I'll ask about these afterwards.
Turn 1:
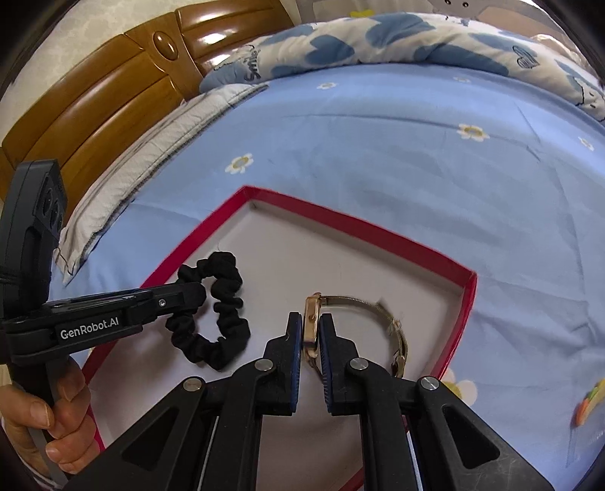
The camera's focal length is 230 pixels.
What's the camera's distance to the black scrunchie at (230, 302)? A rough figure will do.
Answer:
6 inches
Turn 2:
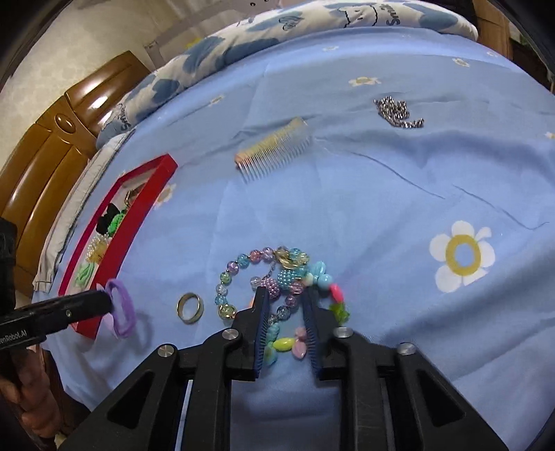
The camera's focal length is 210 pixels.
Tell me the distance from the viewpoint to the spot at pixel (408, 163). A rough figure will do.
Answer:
6 inches
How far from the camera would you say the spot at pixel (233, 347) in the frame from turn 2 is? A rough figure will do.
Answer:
3 inches
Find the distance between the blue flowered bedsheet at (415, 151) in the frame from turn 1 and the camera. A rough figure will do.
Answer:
8 inches
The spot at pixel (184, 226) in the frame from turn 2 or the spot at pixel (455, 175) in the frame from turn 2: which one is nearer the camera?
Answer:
The spot at pixel (455, 175) in the frame from turn 2
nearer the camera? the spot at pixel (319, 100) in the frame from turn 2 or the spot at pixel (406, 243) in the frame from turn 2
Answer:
The spot at pixel (406, 243) in the frame from turn 2
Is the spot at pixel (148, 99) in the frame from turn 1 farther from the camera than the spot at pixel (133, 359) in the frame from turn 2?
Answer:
Yes
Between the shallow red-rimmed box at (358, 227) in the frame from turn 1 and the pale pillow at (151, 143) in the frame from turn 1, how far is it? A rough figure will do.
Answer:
22 inches
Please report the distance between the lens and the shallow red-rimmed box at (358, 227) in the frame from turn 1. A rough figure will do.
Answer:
6 inches
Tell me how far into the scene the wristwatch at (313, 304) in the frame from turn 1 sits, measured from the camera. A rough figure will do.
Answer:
5 inches
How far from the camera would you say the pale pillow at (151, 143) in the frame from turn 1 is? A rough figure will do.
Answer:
16 inches
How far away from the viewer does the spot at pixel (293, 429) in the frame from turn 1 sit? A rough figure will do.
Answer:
4 inches
